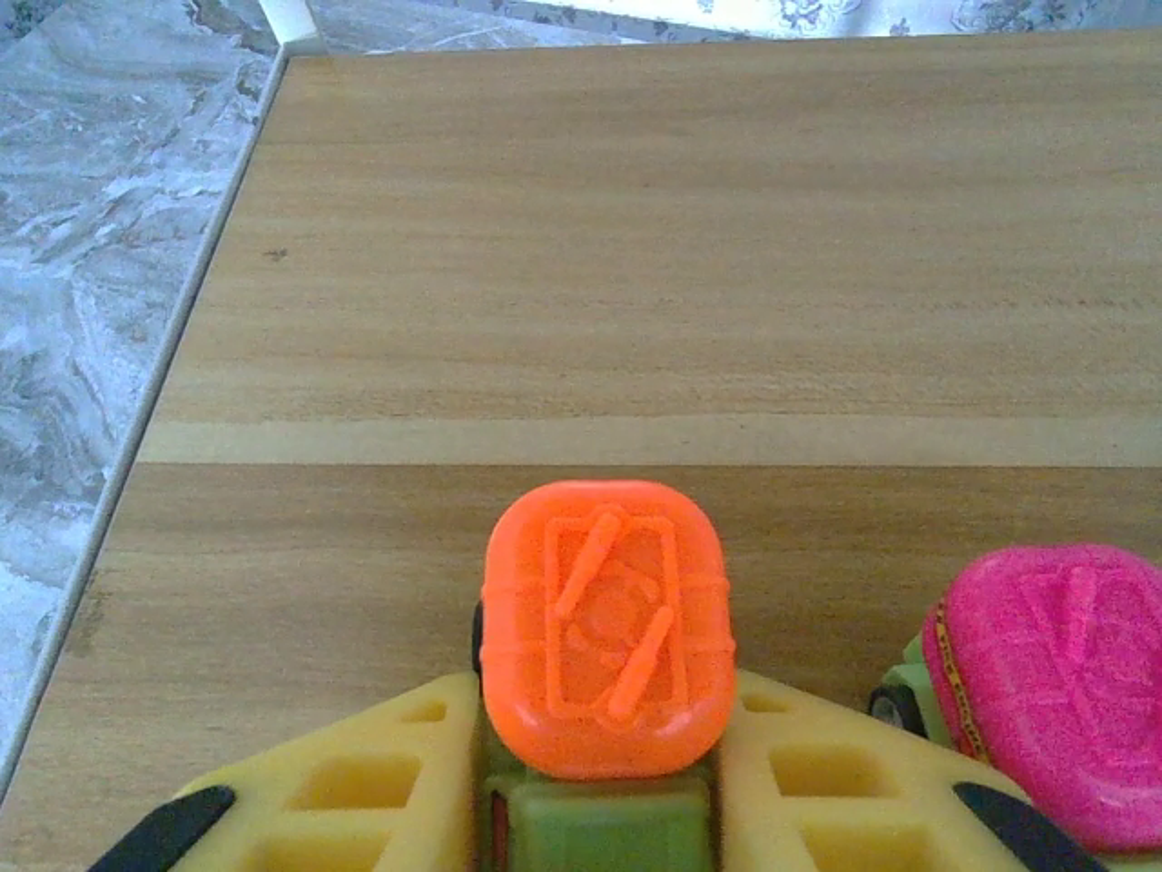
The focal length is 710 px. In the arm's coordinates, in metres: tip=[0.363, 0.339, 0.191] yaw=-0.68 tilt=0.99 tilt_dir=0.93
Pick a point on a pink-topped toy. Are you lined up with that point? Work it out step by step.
Pink-topped toy: pixel (1053, 671)
Where the gripper would land if lowered vertically: (591, 705)
Offset right in the image ≈ 0.048 m
Offset up in the image ≈ -0.002 m
Image right, in the arm's axes = (cos(yaw), sin(yaw)) = (cos(-0.68), sin(-0.68)) = (0.778, -0.629)
Image up, in the arm's axes = (-sin(yaw), cos(yaw)) = (0.629, 0.778)
Move = offset right · image right + offset up · image up = 0.048 · (0.778, -0.629) + (-0.002) · (0.629, 0.778) = (0.036, -0.032) m
New position = tip + move = (0.363, 0.339) + (0.036, -0.032) = (0.399, 0.307) m
Distance to move = √(0.036² + (-0.032)²) = 0.048 m
Lined up (within 0.02 m)? 0.048 ≥ 0.02, so no
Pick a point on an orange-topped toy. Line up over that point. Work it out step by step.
Orange-topped toy: pixel (609, 629)
Where the gripper would land if lowered vertically: (591, 705)
Offset right in the image ≈ 0.004 m
Offset up in the image ≈ 0.001 m
Image right, in the arm's axes = (cos(yaw), sin(yaw)) = (cos(-0.68), sin(-0.68)) = (0.778, -0.629)
Image up, in the arm's axes = (-sin(yaw), cos(yaw)) = (0.629, 0.778)
Move = offset right · image right + offset up · image up = 0.004 · (0.778, -0.629) + 0.001 · (0.629, 0.778) = (0.004, -0.002) m
New position = tip + move = (0.363, 0.339) + (0.004, -0.002) = (0.367, 0.337) m
Distance to move = √(0.004² + (-0.002)²) = 0.004 m
Lined up before moving (within 0.02 m)? 0.004 < 0.02, so yes
